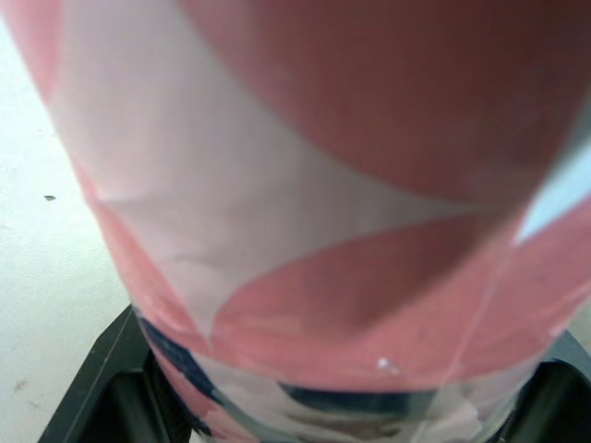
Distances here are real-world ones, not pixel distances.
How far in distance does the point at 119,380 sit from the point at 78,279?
5.8 centimetres

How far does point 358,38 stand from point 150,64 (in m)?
0.066

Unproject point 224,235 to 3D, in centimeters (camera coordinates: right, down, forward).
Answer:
(-1.4, 0.3, 7.3)

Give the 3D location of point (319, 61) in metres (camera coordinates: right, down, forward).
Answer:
(0.005, -0.033, 0.075)

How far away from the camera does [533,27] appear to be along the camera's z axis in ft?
0.257

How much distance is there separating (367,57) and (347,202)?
2.9 centimetres

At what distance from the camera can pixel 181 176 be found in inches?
3.18

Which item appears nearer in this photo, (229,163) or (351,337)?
(351,337)

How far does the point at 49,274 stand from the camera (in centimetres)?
10.6

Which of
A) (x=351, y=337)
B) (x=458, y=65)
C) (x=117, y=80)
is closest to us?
(x=351, y=337)

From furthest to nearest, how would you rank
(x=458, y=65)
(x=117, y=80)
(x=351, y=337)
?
(x=117, y=80) > (x=458, y=65) > (x=351, y=337)

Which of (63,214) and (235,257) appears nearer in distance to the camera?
(235,257)

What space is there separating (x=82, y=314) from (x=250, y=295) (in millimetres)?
67

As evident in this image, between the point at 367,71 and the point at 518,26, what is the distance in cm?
3.5

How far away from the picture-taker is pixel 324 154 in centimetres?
7.7

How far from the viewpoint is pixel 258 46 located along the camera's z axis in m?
0.083

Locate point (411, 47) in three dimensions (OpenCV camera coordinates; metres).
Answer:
(0.024, -0.035, 0.074)

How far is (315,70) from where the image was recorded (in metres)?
0.076

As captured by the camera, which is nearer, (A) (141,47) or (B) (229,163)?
(B) (229,163)

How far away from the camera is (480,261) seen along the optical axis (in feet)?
0.256

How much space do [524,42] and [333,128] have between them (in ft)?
0.158

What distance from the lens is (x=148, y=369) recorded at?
6.3 cm

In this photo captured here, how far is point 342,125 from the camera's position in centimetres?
7.5
